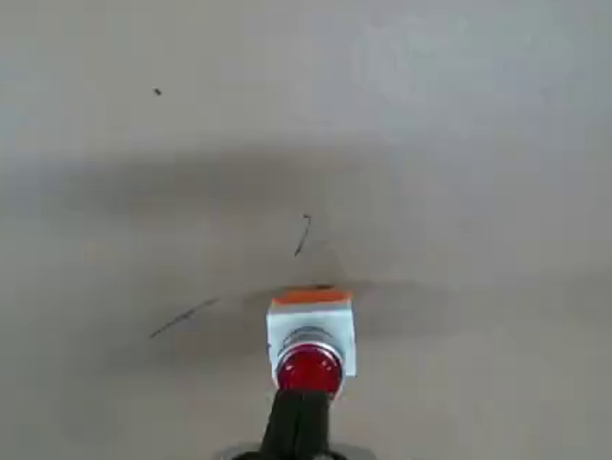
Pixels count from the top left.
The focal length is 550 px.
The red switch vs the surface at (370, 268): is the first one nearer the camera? Yes.
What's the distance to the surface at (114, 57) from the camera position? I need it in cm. ~26.2cm.
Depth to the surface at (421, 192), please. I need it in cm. ~26.7cm.
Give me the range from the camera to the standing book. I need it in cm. I can't spot any standing book.
